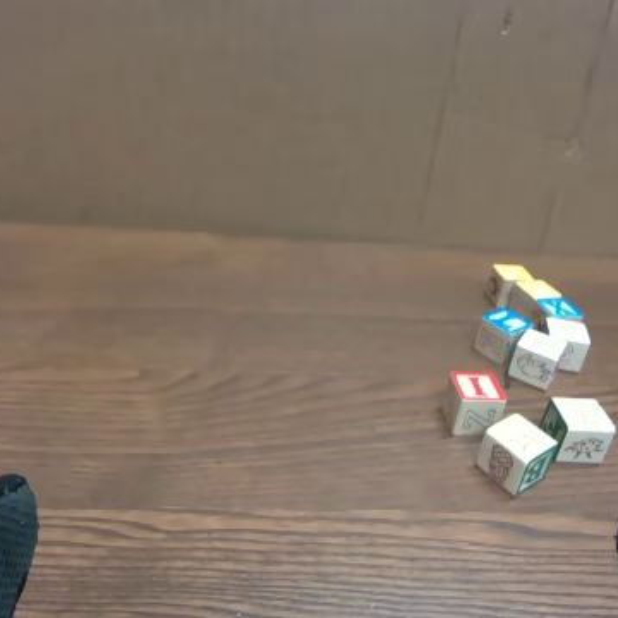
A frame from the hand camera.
The along-axis distance from the fingertips to the pale block at (476,395) works out to 22.0 cm.
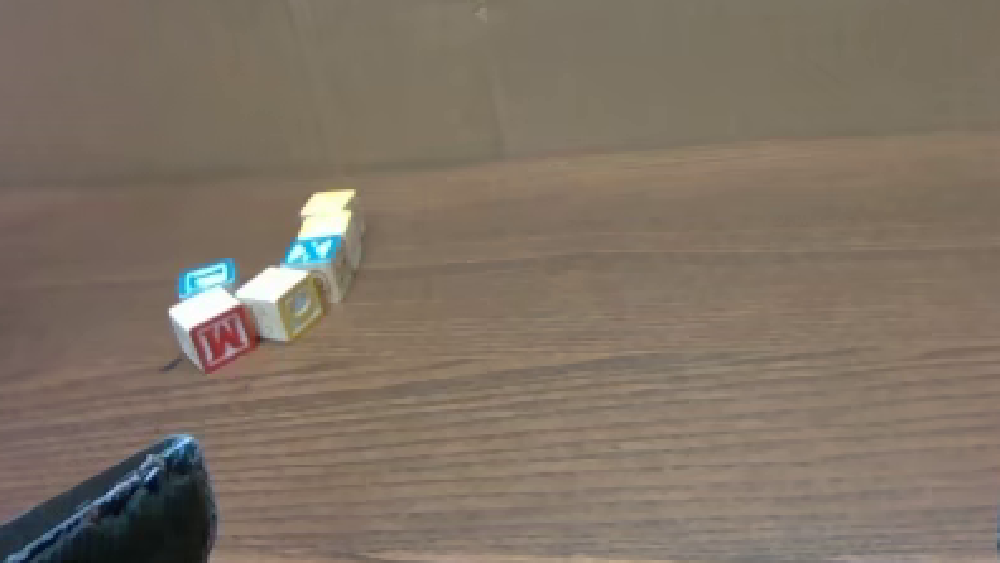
The along-axis distance from the fingertips to the small cube at (213,324) works out to 29.3 cm.
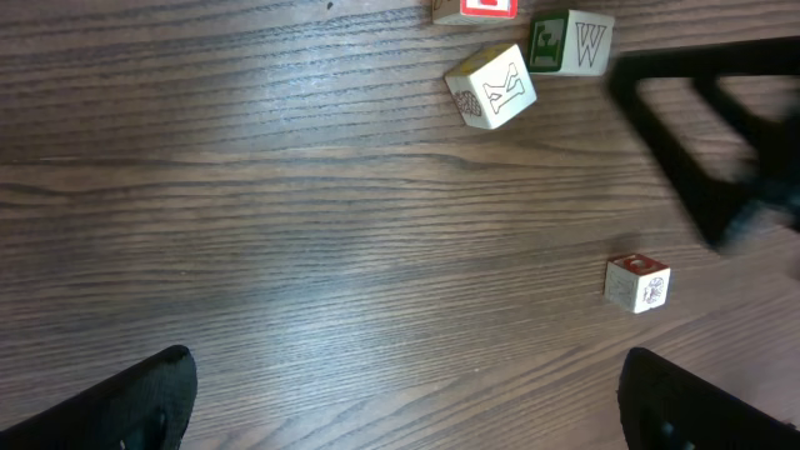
The along-axis distance from the fingertips to the small cube at (638,275) works out to 16.6 cm.
